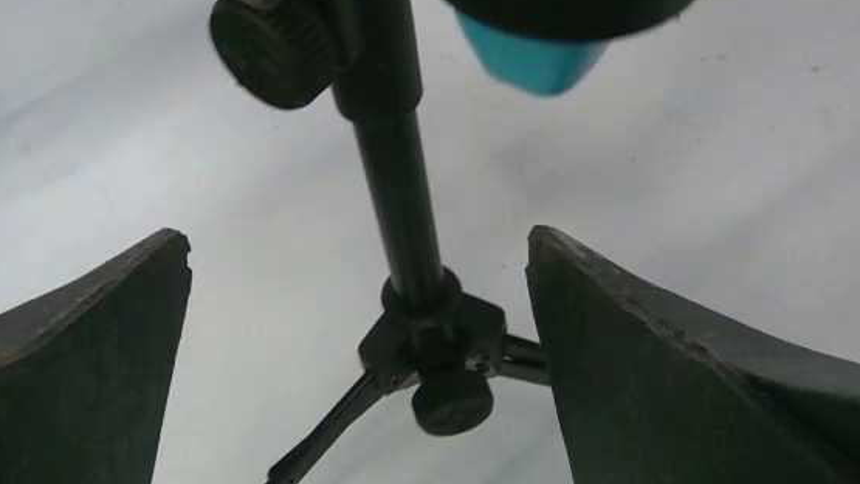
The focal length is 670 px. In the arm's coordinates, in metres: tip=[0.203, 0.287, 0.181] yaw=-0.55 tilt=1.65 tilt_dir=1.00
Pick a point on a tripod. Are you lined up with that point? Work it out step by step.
Tripod: at (337, 38)
Where the gripper would land if lowered straight down: (356, 242)
Error right in the image ~ 0.007 m (measured in the arm's xy plane; from this camera angle, the point appears left of the landing spot)
Error up in the image ~ -0.003 m
Image right, in the arm's axes = (cos(yaw), sin(yaw)) = (cos(-0.55), sin(-0.55)) = (0.853, -0.523)
Image up, in the arm's axes = (-sin(yaw), cos(yaw)) = (0.523, 0.853)
Move = error right * image right + error up * image up = 0.007 * (0.853, -0.523) + (-0.003) * (0.523, 0.853) = (0.004, -0.006) m
New position = tip + move = (0.203, 0.287) + (0.004, -0.006) = (0.207, 0.281) m
Distance to move = sqrt(0.004**2 + (-0.006)**2) = 0.007 m
Lined up (within 0.02 m)? 0.007 < 0.02, so yes
